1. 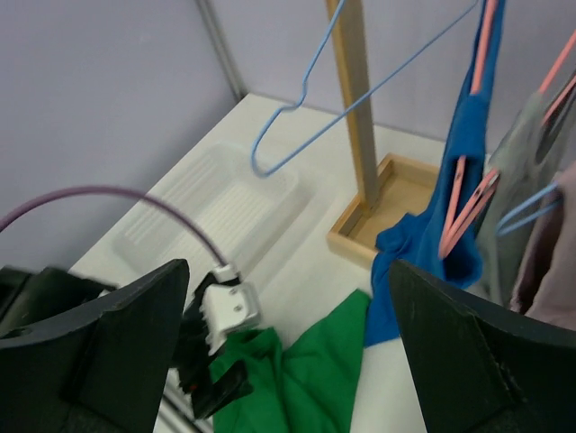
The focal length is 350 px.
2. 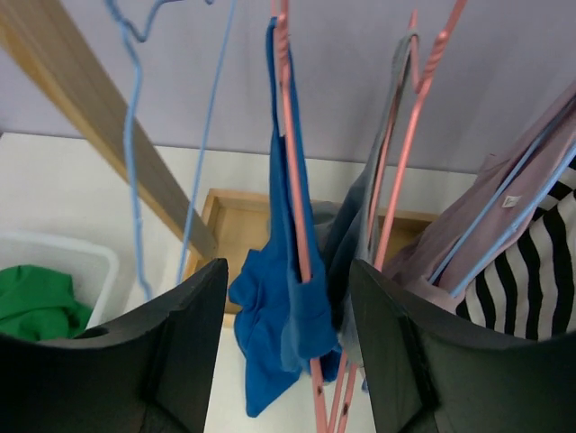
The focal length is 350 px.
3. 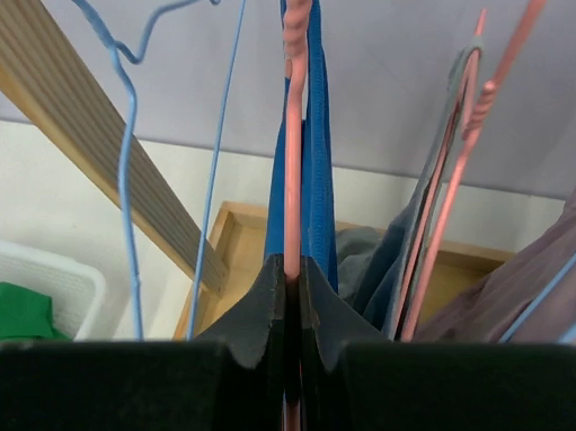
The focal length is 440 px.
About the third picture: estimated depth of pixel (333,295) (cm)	10.5
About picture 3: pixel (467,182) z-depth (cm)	70.8
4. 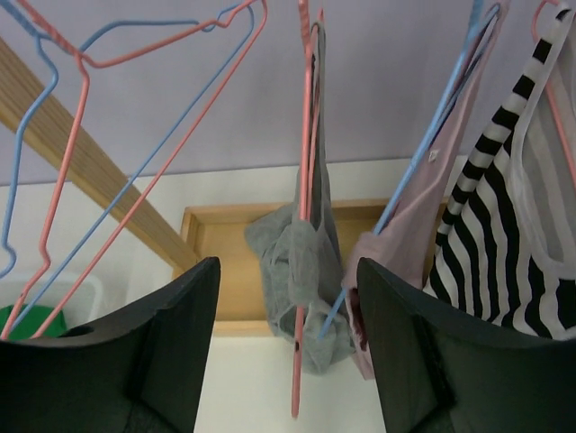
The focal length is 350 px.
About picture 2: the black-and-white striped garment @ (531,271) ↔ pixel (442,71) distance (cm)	30.2
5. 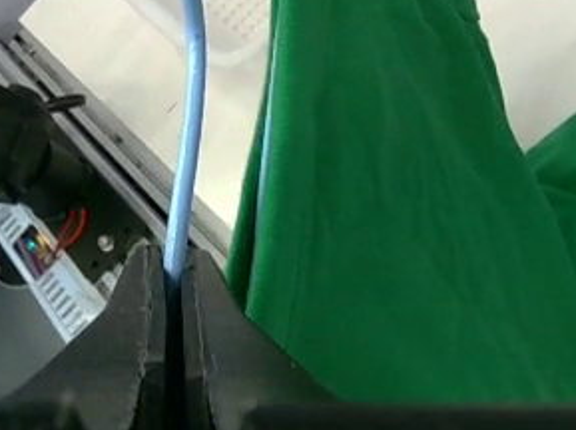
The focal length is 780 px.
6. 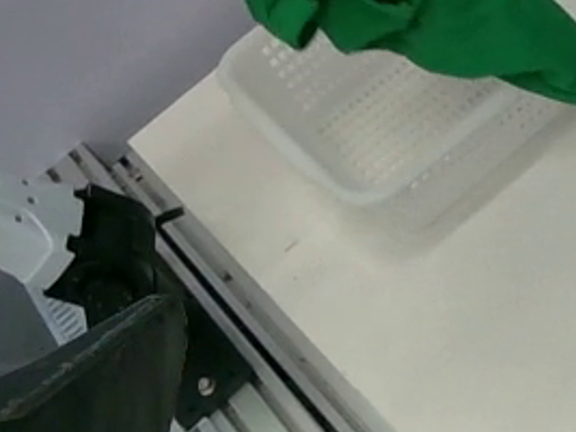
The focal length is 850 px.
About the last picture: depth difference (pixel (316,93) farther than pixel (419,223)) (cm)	14.2
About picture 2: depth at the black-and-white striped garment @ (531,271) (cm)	40.3
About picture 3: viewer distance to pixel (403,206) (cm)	70.5
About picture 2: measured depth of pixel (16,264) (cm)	61.3
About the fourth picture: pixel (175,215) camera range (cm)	74.1
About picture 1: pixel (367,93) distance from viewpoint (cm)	48.6
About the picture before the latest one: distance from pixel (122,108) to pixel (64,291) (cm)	18.4
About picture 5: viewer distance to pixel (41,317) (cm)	67.3
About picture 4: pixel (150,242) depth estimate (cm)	48.4
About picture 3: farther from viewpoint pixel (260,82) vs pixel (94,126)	pixel (260,82)
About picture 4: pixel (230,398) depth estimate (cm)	55.7
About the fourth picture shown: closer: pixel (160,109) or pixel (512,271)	pixel (512,271)
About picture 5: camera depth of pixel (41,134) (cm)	61.8
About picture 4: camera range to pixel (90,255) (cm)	70.9
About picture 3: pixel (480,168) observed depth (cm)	67.0
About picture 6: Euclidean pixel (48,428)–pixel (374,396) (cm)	53.9
